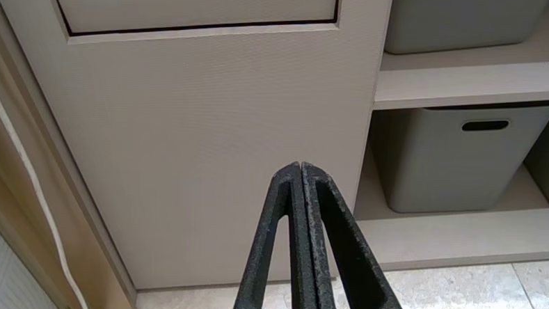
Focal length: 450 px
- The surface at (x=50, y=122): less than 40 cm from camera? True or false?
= false
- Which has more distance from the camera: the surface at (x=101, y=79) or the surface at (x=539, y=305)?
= surface at (x=539, y=305)
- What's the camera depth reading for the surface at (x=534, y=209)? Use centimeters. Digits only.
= 100.3
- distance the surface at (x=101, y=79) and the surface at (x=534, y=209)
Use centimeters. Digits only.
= 91.2
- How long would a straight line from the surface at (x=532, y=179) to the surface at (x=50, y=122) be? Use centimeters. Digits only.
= 99.2
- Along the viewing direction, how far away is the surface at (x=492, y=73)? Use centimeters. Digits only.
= 67.5
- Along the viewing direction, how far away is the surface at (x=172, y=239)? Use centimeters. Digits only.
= 78.6
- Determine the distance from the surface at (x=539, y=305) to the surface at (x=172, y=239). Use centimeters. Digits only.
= 71.6
